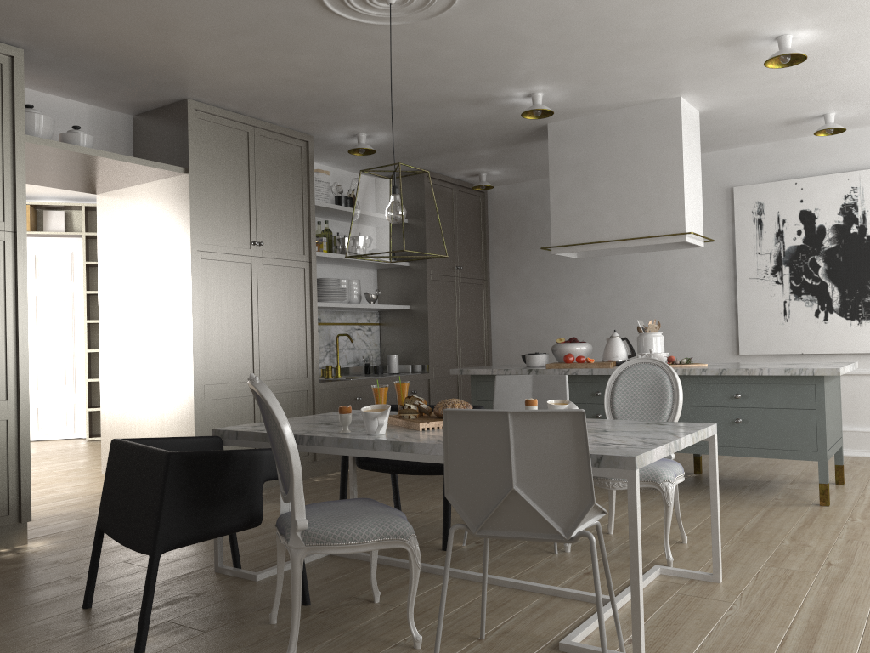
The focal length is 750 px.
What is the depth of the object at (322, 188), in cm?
596.1
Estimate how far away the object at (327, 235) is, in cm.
586.9
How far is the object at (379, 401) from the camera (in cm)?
298.3
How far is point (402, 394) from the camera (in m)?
3.201
